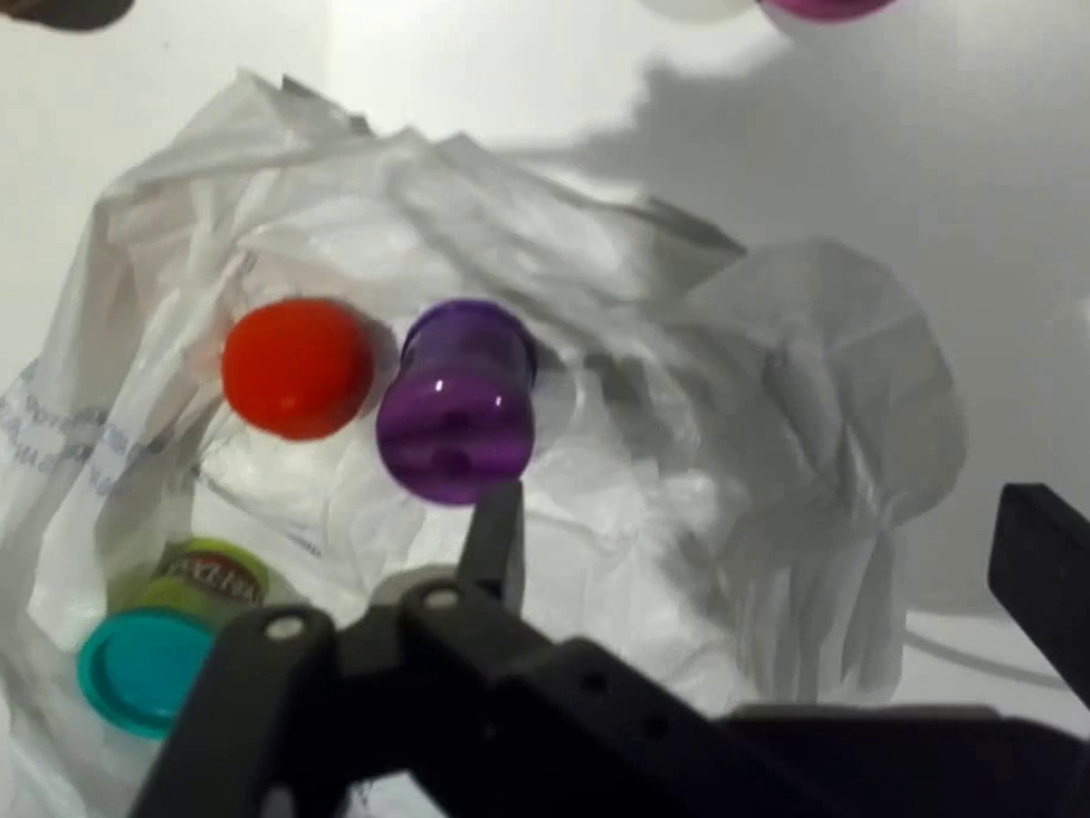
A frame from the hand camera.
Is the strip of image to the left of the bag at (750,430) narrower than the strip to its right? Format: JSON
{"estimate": "no"}
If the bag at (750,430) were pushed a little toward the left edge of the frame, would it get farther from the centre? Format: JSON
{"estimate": "no"}
